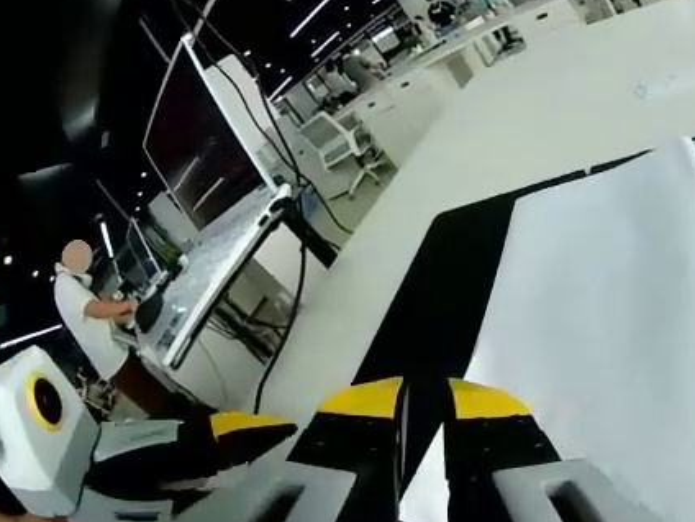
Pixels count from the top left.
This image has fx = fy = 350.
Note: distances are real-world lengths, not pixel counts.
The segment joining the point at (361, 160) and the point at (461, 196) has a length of 301.9 cm.
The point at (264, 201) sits 43.5 cm from the camera.
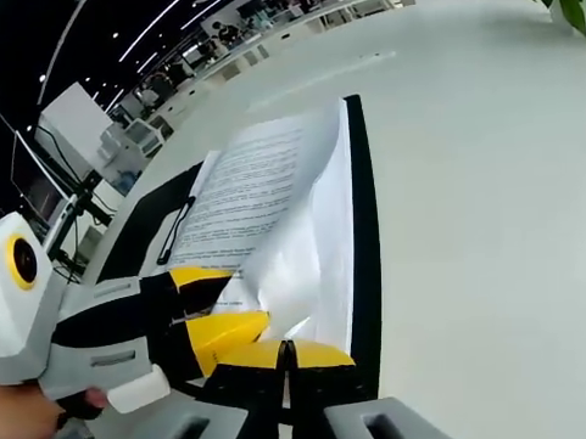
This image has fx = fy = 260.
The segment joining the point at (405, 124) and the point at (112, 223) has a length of 67.2 cm.
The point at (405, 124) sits 20.3 cm from the camera.
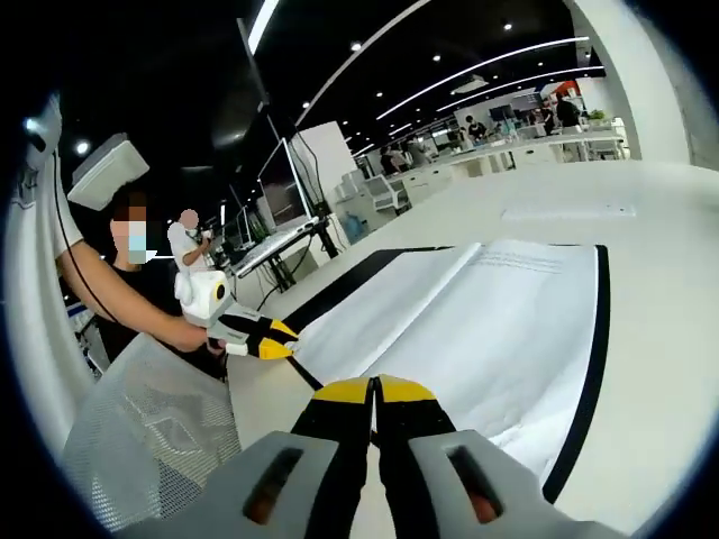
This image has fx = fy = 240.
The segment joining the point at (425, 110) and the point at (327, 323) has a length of 628.7 cm.
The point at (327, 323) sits 35.3 cm from the camera.
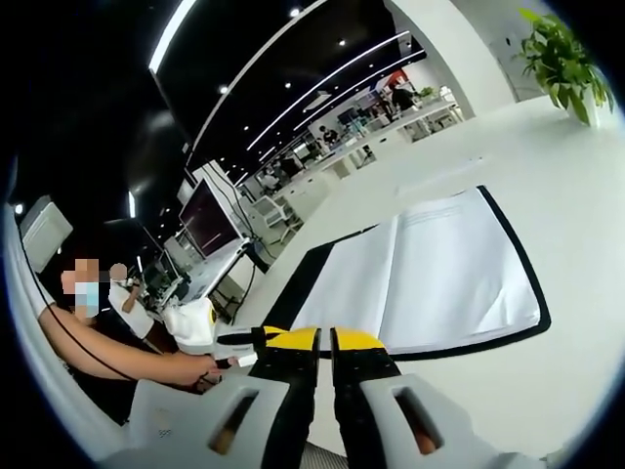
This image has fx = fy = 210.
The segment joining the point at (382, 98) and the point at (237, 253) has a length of 515.8 cm.
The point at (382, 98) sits 399.9 cm from the camera.
